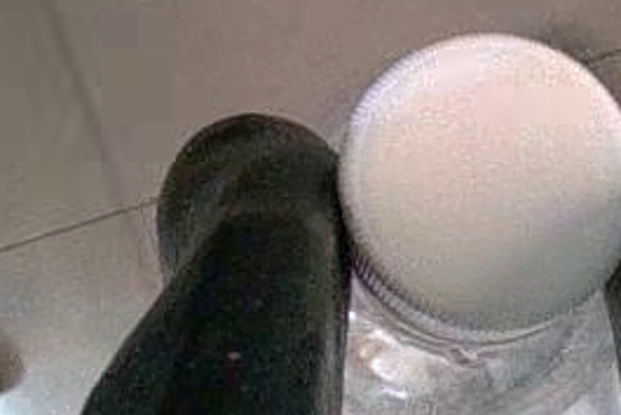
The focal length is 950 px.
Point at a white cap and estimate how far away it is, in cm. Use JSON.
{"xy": [490, 165], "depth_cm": 8.6}
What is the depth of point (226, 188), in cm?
8.2
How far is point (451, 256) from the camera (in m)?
0.084
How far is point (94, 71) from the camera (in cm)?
65.7
